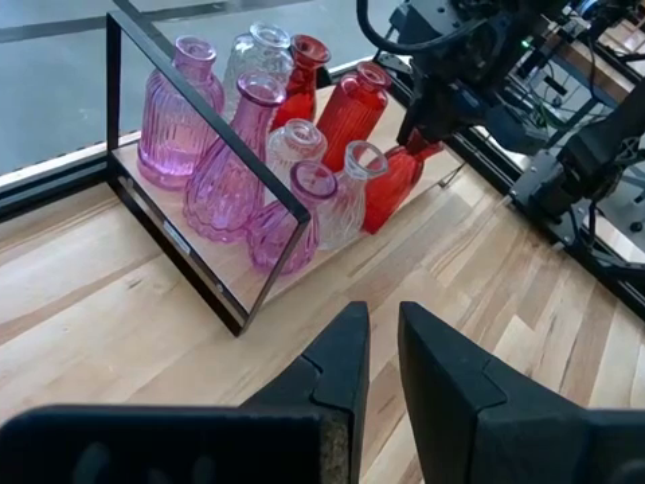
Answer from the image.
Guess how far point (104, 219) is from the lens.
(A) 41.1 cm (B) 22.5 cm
A

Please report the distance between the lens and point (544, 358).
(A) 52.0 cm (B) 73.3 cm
A

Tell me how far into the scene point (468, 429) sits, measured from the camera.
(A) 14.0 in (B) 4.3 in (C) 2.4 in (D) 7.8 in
C

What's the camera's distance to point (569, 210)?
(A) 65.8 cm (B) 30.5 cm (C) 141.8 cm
A

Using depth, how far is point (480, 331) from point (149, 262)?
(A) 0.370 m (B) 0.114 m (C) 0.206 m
A

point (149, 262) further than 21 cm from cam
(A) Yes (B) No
A

